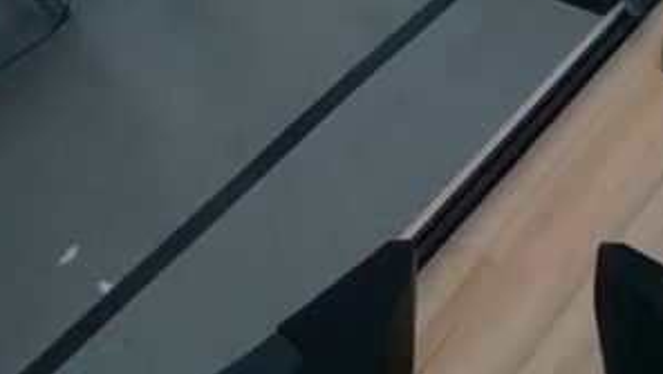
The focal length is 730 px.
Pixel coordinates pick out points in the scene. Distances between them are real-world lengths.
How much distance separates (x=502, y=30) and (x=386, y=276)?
2.08m

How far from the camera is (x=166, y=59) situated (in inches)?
96.56

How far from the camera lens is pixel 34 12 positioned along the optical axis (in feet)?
9.38

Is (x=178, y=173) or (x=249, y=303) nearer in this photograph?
(x=249, y=303)

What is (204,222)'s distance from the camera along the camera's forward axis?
6.423 feet

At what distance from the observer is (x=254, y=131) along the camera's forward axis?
2.11 m

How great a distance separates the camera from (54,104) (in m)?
2.48

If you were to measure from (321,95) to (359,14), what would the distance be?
354 millimetres

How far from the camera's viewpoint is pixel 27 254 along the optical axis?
209.1cm

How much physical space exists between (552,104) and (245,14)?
1889 millimetres

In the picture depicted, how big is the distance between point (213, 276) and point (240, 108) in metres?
0.57

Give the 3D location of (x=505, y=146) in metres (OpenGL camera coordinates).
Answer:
(0.174, 0.040, -0.710)

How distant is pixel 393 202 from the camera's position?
1.79m

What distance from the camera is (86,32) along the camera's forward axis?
2691mm

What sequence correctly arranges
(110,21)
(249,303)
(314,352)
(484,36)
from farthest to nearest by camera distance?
(110,21) → (484,36) → (249,303) → (314,352)

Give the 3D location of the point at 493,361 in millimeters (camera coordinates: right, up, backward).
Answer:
(136, -145, -595)

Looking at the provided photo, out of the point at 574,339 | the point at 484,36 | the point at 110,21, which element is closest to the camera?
the point at 574,339

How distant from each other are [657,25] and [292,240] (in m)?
1.19

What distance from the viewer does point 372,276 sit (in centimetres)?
9.2

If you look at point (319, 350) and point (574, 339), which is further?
point (574, 339)

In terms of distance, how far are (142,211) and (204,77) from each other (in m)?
0.51

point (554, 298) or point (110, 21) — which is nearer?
point (554, 298)

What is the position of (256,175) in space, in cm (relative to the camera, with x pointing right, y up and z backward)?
(-19.2, 3.2, -200.1)
